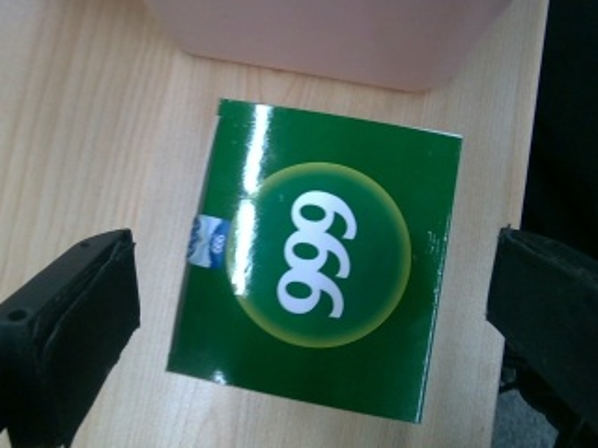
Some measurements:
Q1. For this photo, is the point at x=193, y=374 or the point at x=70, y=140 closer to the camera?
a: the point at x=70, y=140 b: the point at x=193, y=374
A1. b

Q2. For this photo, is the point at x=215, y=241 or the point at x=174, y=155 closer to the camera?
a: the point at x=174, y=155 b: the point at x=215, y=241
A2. b

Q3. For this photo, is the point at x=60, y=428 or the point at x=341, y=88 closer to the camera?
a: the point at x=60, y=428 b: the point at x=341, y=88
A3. a

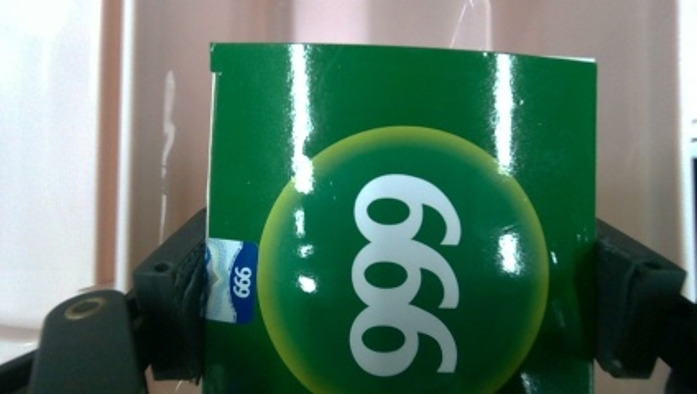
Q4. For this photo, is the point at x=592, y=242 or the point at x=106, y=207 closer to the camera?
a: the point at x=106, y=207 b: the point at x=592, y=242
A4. b

